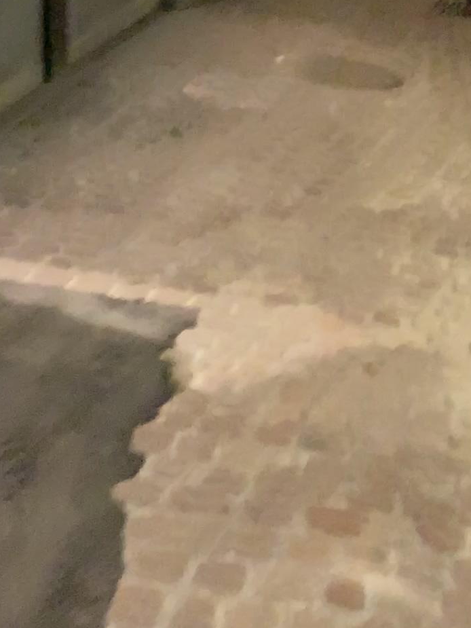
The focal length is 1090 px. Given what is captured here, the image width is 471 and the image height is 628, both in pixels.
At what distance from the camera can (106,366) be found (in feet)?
8.67

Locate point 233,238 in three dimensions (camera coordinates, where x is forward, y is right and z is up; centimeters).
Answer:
(359, -1, 24)

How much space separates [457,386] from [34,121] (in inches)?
96.5

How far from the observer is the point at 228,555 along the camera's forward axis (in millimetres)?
1996

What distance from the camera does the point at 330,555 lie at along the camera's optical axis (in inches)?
79.9

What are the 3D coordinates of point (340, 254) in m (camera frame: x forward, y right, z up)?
(3.58, 0.34, 0.19)

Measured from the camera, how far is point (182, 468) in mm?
2259

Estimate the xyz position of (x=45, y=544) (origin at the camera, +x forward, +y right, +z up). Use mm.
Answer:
(1965, -347, -419)

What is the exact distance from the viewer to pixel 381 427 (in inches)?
99.2

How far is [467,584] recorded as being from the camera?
78.2 inches

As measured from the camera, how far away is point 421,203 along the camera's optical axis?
419 cm

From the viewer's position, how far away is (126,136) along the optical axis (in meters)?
4.51

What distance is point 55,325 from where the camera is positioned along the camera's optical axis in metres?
2.82
